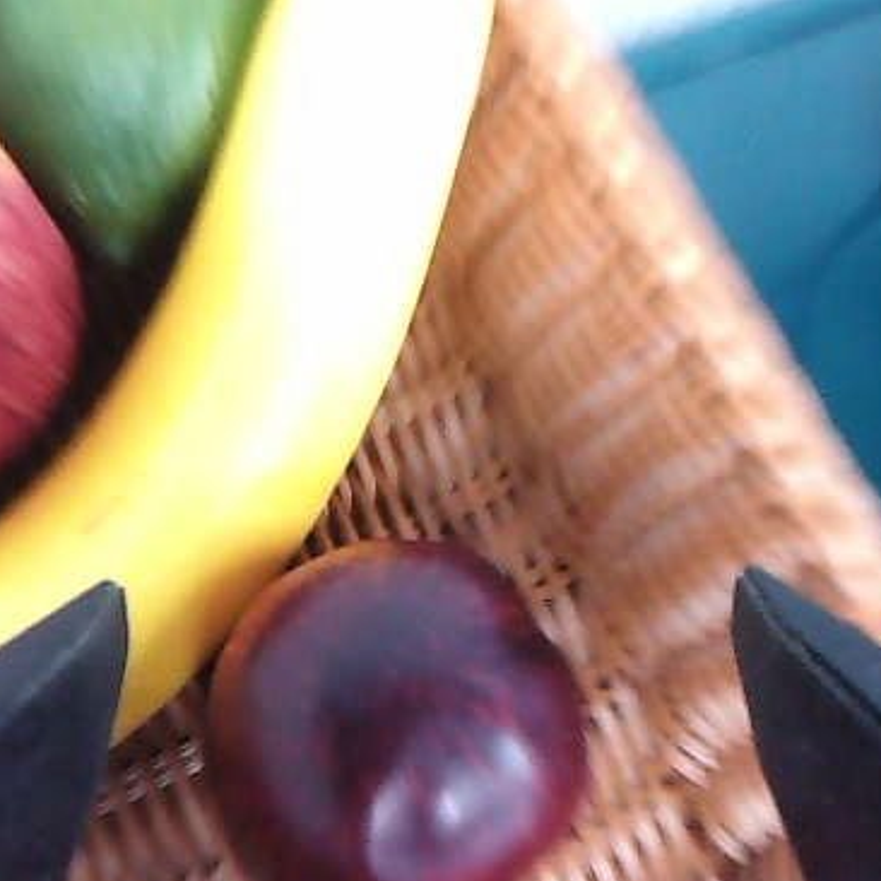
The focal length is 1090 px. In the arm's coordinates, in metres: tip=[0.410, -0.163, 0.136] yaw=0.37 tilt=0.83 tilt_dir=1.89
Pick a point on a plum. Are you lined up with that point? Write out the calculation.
Plum: at (395, 728)
Where the gripper would land, going straight down: (426, 668)
Gap right in the picture: about -0.004 m
Gap up in the picture: about -0.008 m
Picture right, in the arm's axes = (cos(yaw), sin(yaw)) = (cos(0.37), sin(0.37)) = (0.932, 0.362)
Picture up, in the arm's axes = (-sin(yaw), cos(yaw)) = (-0.362, 0.932)
Move = gap right * picture right + gap up * picture up = -0.004 * (0.932, 0.362) + (-0.008) * (-0.362, 0.932) = (-0.001, -0.009) m
Goal = tip + move = (0.410, -0.163) + (-0.001, -0.009) = (0.409, -0.172) m
Distance to move = sqrt((-0.001)^2 + (-0.009)^2) = 0.009 m
Lined up (within 0.02 m)? 0.009 < 0.02, so yes
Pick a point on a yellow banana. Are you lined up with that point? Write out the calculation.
Yellow banana: at (273, 318)
Where the gripper would land, going straight down: (426, 668)
Gap right in the picture: about -0.025 m
Gap up in the picture: about 0.059 m
Picture right, in the arm's axes = (cos(yaw), sin(yaw)) = (cos(0.37), sin(0.37)) = (0.932, 0.362)
Picture up, in the arm's axes = (-sin(yaw), cos(yaw)) = (-0.362, 0.932)
Move = gap right * picture right + gap up * picture up = -0.025 * (0.932, 0.362) + 0.059 * (-0.362, 0.932) = (-0.045, 0.046) m
Goal = tip + move = (0.410, -0.163) + (-0.045, 0.046) = (0.365, -0.117) m
Distance to move = sqrt((-0.045)^2 + 0.046^2) = 0.064 m
Lined up (within 0.02 m)? 0.064 >= 0.02, so no
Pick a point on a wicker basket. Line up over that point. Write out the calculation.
Wicker basket: at (610, 391)
Where the gripper would land, going straight down: (426, 668)
Gap right in the picture: about 0.037 m
Gap up in the picture: about 0.056 m
Picture right, in the arm's axes = (cos(yaw), sin(yaw)) = (cos(0.37), sin(0.37)) = (0.932, 0.362)
Picture up, in the arm's axes = (-sin(yaw), cos(yaw)) = (-0.362, 0.932)
Move = gap right * picture right + gap up * picture up = 0.037 * (0.932, 0.362) + 0.056 * (-0.362, 0.932) = (0.014, 0.066) m
Goal = tip + move = (0.410, -0.163) + (0.014, 0.066) = (0.424, -0.097) m
Distance to move = sqrt(0.014^2 + 0.066^2) = 0.067 m
Lined up to begin with (within 0.02 m)? 0.067 >= 0.02, so no
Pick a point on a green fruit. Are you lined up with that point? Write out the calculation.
Green fruit: at (114, 6)
Where the gripper would land, going straight down: (426, 668)
Gap right in the picture: about -0.057 m
Gap up in the picture: about 0.115 m
Picture right, in the arm's axes = (cos(yaw), sin(yaw)) = (cos(0.37), sin(0.37)) = (0.932, 0.362)
Picture up, in the arm's axes = (-sin(yaw), cos(yaw)) = (-0.362, 0.932)
Move = gap right * picture right + gap up * picture up = -0.057 * (0.932, 0.362) + 0.115 * (-0.362, 0.932) = (-0.095, 0.087) m
Goal = tip + move = (0.410, -0.163) + (-0.095, 0.087) = (0.315, -0.076) m
Distance to move = sqrt((-0.095)^2 + 0.087^2) = 0.129 m
Lined up (within 0.02 m)? 0.129 >= 0.02, so no
